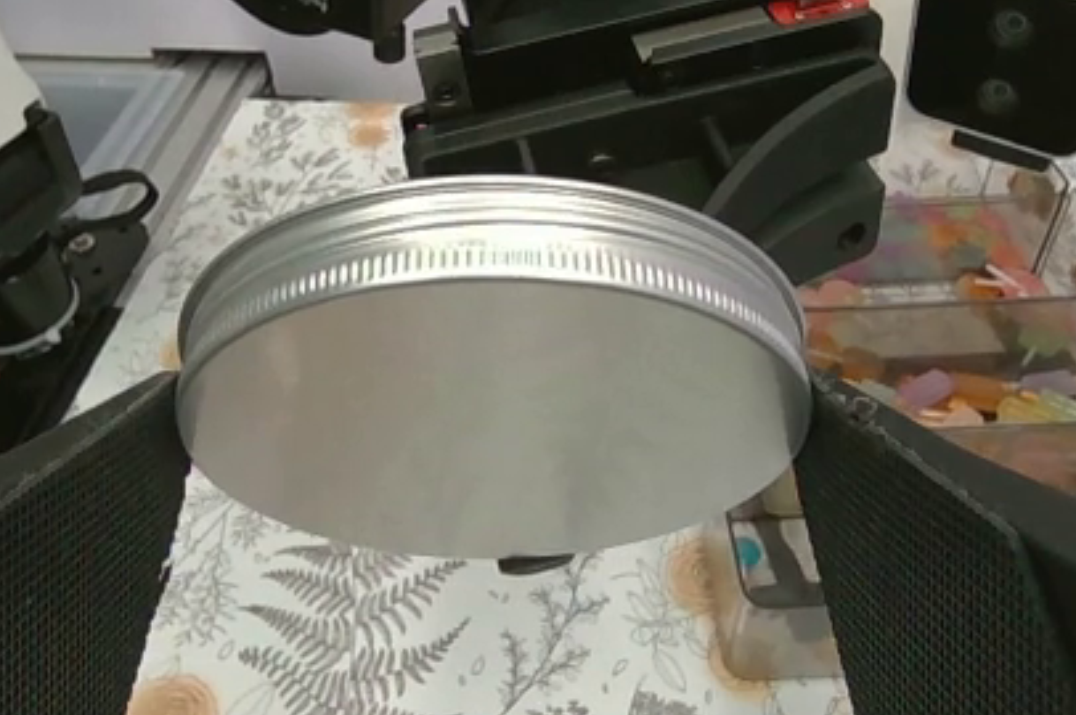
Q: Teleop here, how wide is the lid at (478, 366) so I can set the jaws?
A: My estimate is 0.074 m.
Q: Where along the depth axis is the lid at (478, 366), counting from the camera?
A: It's roughly 0.118 m from the lens.
